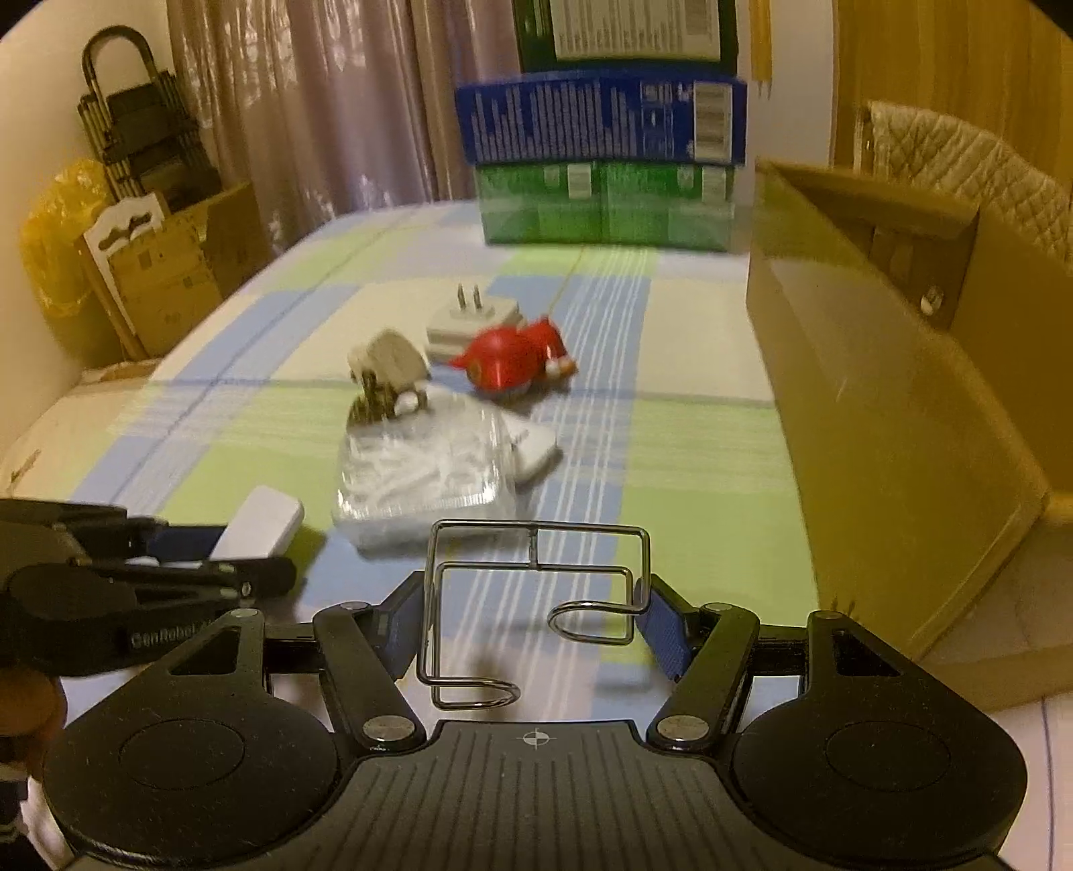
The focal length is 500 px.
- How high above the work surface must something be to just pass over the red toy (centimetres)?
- Its top is 3.7 centimeters up.
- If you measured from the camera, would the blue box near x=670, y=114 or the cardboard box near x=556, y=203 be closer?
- Pretty sure it's the blue box.
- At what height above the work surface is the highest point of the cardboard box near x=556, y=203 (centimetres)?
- It reaches 8.3 centimeters.
